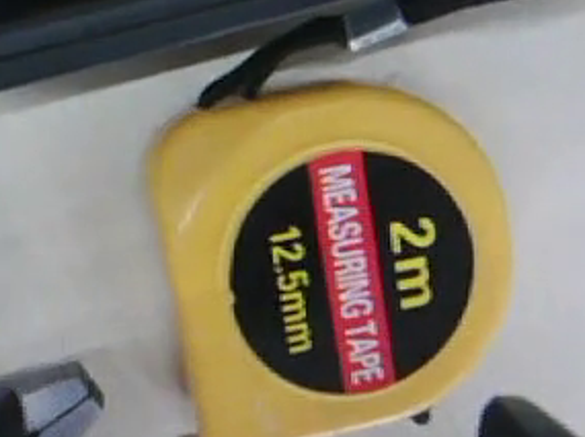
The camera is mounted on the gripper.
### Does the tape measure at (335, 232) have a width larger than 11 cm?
no

